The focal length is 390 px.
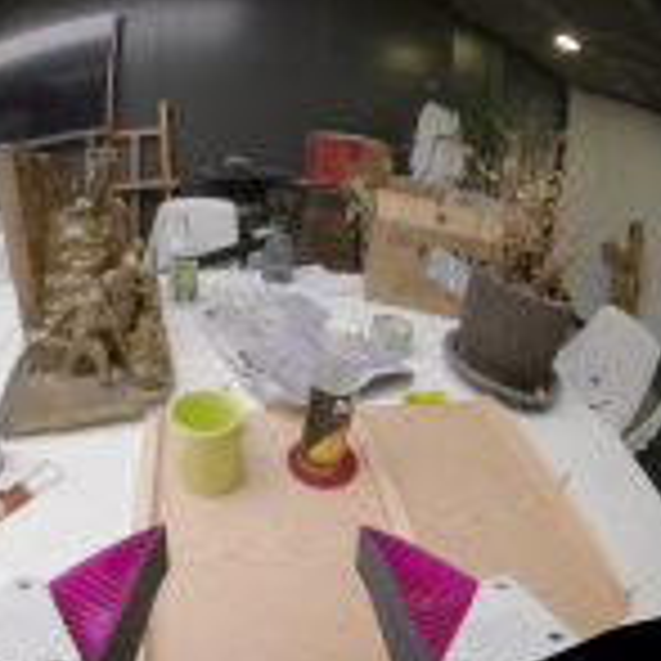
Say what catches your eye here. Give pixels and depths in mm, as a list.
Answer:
- small yellow-green plastic cup [209, 438]: 350 mm
- grey tub-shaped container [510, 334]: 628 mm
- wide white table [33, 514]: 304 mm
- flat light-brown cardboard sheet [267, 582]: 310 mm

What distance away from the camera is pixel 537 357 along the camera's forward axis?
632mm

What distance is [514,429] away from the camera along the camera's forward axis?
0.567 metres

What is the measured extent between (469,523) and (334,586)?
18.9cm

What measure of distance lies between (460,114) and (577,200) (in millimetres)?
1610

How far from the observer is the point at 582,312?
12.224 ft

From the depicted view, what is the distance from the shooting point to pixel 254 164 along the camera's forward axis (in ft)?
7.437

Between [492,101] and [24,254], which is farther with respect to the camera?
[492,101]

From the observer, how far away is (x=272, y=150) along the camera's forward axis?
2.271m

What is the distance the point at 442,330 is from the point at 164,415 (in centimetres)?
65.3

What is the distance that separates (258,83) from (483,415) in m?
2.299

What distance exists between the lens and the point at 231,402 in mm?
409

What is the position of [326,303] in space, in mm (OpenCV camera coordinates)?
(-9, -65, 936)

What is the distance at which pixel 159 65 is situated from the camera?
1.779m

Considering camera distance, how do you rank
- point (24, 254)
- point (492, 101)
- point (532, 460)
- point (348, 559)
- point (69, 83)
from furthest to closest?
1. point (492, 101)
2. point (69, 83)
3. point (532, 460)
4. point (24, 254)
5. point (348, 559)

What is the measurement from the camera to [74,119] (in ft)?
5.466

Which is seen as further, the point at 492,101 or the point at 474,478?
the point at 492,101

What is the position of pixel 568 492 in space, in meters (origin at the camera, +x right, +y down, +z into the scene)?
(0.375, 0.223, 0.475)
